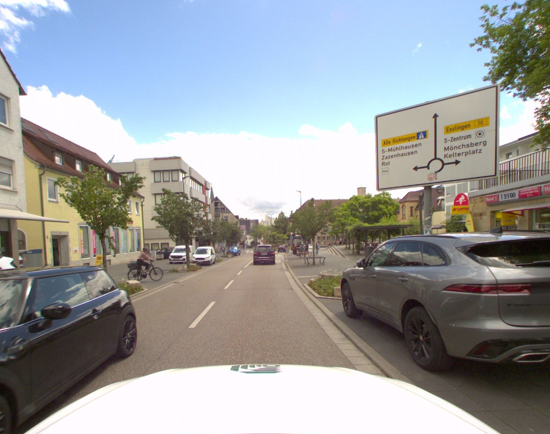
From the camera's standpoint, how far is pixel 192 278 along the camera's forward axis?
16218 millimetres

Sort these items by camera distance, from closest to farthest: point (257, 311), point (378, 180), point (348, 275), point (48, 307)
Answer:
point (48, 307) → point (348, 275) → point (257, 311) → point (378, 180)

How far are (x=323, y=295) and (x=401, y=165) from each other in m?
4.14

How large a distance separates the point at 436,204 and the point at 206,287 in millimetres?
64987

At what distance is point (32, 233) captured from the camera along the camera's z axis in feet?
62.8

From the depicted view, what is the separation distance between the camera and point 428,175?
8156mm

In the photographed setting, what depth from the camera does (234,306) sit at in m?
7.88

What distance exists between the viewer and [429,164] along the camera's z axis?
26.2 ft

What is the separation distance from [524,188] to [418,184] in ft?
22.9

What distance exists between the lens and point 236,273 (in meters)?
18.0

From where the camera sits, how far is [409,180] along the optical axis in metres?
8.18

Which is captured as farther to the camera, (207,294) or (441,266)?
(207,294)

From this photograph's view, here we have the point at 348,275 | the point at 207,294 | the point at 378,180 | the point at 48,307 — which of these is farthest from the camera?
the point at 207,294

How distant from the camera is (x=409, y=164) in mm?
8223

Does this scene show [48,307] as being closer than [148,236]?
Yes

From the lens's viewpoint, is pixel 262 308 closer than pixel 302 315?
No

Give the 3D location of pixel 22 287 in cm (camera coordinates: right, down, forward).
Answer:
(-321, 88, 357)

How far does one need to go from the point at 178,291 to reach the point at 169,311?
13.2ft

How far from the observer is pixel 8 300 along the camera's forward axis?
3.61 meters

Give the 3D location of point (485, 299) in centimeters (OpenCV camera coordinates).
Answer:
(205, 81, 310)

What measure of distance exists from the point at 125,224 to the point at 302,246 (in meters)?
29.6

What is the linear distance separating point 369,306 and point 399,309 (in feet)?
4.02

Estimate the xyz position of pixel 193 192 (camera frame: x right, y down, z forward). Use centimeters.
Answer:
(-1488, -424, 5486)
